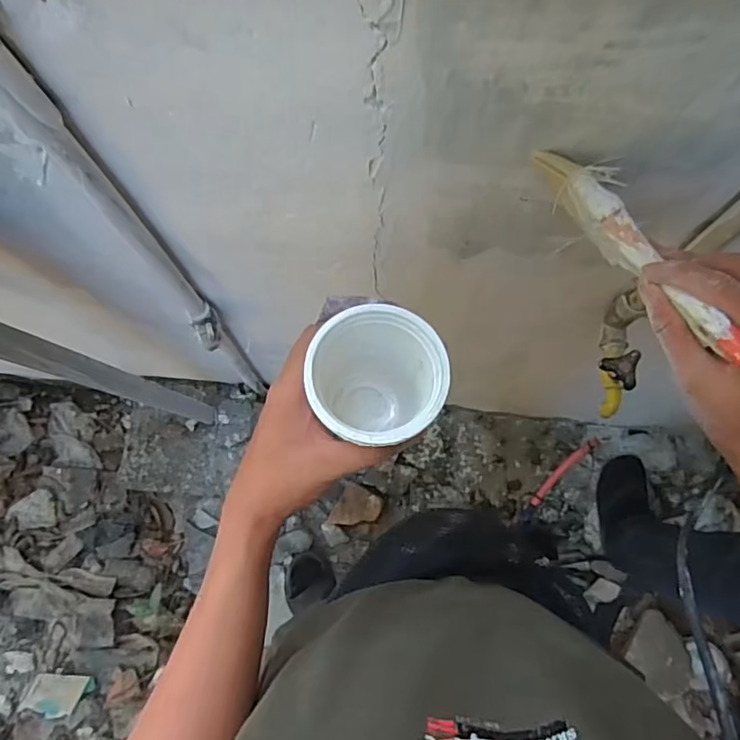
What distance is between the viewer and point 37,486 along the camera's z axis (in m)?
1.484

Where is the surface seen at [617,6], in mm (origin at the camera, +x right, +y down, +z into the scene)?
(134, -196, 318)

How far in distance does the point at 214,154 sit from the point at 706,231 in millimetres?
425

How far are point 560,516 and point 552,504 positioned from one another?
36 mm

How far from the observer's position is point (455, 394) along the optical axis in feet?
4.944

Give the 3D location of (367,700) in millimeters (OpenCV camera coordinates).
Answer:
(-1, 163, 289)

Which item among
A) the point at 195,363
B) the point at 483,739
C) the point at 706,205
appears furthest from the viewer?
the point at 195,363

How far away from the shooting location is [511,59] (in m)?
0.357

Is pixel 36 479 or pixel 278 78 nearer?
pixel 278 78

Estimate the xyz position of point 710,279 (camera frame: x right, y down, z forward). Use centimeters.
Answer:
(19.6, -5.2, 33.8)

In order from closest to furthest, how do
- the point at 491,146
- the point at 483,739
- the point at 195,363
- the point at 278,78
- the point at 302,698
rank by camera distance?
the point at 483,739
the point at 302,698
the point at 278,78
the point at 491,146
the point at 195,363

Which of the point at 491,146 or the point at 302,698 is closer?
the point at 302,698

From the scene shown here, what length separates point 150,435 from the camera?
1.330 meters

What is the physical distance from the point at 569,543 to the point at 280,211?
117.1 centimetres

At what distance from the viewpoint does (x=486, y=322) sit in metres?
1.443

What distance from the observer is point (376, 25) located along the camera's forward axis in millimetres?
329

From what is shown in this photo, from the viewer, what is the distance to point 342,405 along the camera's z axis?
1.599ft

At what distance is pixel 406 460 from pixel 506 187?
969mm

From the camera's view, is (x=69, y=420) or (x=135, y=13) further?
(x=69, y=420)

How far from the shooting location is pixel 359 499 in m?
1.382

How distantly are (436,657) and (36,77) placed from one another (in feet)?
1.450

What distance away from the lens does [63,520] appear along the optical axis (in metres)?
1.464

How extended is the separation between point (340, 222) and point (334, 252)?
0.074 m
